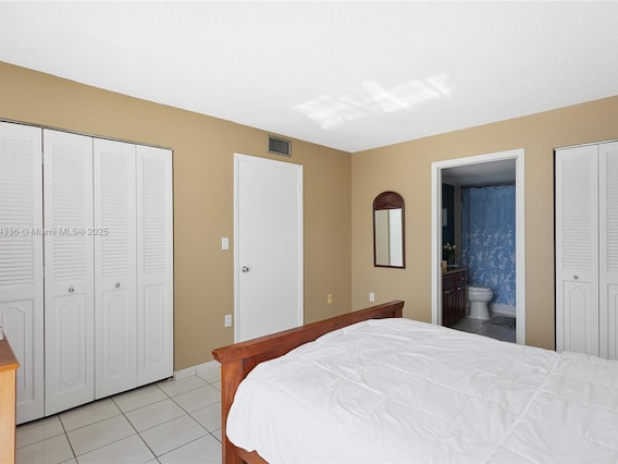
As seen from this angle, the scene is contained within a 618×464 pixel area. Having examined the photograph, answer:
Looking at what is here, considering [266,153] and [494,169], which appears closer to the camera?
[266,153]

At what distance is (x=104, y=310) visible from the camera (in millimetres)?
2752

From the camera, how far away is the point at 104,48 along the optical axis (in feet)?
7.11

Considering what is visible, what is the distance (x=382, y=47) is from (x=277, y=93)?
3.21 feet

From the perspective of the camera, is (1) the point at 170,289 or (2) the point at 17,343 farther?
(1) the point at 170,289

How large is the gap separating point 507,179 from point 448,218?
3.51 feet

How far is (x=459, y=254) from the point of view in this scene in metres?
6.12

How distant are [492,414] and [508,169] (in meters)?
4.42

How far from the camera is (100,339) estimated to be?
2.73m

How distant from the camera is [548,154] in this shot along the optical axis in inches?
125

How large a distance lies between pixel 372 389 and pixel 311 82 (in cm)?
212

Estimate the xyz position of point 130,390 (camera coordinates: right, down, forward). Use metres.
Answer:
(-1.45, 1.29, 2.88)

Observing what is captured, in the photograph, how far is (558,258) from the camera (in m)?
3.13

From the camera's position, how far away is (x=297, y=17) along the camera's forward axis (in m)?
1.84

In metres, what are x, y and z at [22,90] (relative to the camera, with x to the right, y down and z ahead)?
(-1.94, -0.95, 2.41)

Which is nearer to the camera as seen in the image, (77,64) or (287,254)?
(77,64)

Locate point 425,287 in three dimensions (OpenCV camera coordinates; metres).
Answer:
(1.35, 0.63, 4.00)

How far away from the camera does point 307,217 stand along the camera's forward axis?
13.9 feet

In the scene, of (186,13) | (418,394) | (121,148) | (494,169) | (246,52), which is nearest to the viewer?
(418,394)

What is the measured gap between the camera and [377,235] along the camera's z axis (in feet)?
14.8

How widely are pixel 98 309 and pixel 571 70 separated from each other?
385 centimetres

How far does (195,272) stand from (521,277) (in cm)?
311

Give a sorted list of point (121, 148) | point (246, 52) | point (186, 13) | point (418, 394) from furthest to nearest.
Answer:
point (121, 148)
point (246, 52)
point (186, 13)
point (418, 394)
